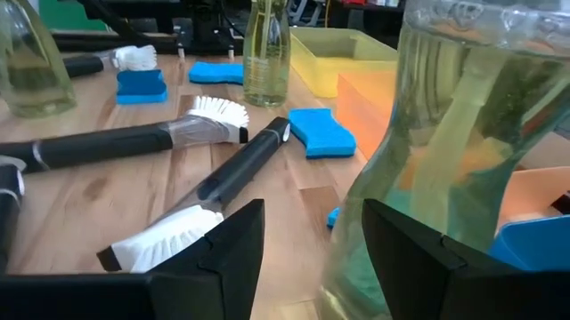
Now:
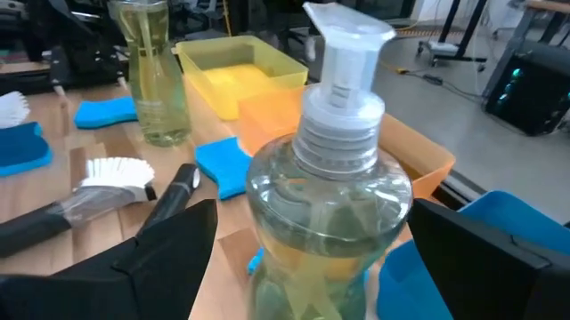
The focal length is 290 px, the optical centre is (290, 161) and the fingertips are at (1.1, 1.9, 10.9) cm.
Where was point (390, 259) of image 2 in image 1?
[508, 230]
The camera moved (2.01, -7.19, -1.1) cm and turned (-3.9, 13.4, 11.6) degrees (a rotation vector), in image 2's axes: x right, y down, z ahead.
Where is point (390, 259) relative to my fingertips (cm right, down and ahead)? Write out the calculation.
Same point in image 1: (508, 230)
Lens distortion: small
Without the rotation = (508, 230) rotated by (3.9, -13.4, -11.6) degrees = (421, 169)
Shift in y = 169 - 259 = -90 px
Pixels from centre = 169 - 161 = 8 px
Depth = (focal length × move down - pixels from centre × move ahead) / shift = (290 × (-7.19) - 8 × (-1.1)) / (-90) = (-2085.1 - (-8.8)) / (-90) = -2076.3 / (-90) = 23.1 cm
Right of the camera = (x - centre x) × depth / focal length = (390 - 290) × 23.1 / 290 = 8.0 cm
Down from the camera = (y - centre y) × depth / focal length = (259 - 161) × 23.1 / 290 = 7.8 cm
From the fingertips = (right, down, depth) - fingertips = (8.0, 7.8, 23.1) - (1.1, 1.9, 10.9) = (6.9, 5.9, 12.2) cm
Would closing now pinch that exact spot? no
